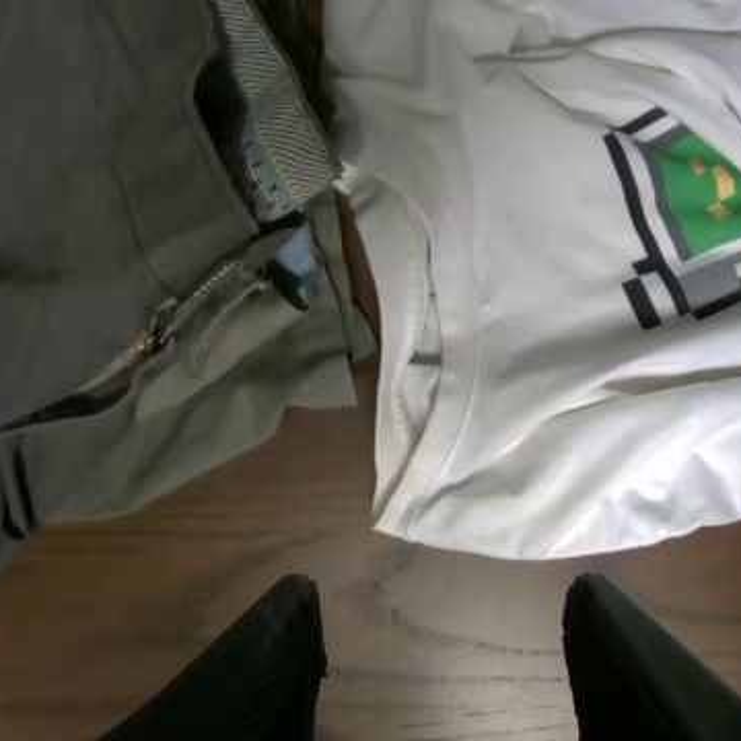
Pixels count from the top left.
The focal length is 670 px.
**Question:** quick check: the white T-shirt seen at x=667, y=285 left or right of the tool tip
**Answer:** right

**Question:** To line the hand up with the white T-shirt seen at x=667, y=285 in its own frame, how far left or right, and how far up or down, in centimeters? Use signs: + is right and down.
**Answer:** 10.5, 3.0

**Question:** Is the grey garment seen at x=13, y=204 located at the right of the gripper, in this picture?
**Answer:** No

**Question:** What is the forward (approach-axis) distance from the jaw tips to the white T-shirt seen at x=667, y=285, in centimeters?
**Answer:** 23.2

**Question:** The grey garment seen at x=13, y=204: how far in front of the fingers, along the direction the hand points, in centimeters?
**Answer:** 20.1

